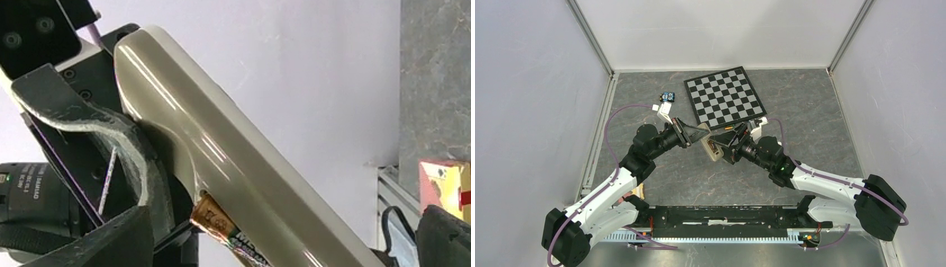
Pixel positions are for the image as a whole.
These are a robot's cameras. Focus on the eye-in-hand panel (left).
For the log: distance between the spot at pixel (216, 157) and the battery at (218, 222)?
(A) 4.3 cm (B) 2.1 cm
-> B
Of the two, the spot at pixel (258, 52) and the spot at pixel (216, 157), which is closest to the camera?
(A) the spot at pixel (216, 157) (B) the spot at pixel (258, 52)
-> A
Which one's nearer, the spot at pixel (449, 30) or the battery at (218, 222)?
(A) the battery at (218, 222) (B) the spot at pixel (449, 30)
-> A
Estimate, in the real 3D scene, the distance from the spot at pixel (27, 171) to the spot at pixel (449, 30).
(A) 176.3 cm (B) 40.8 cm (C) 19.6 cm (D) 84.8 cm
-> B
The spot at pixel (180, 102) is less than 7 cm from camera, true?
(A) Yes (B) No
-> B
